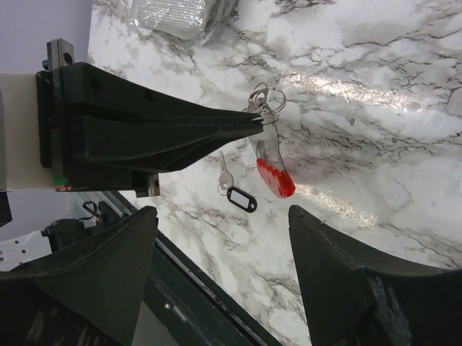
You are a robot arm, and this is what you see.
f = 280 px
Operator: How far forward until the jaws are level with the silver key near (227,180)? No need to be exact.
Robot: Around 16cm.
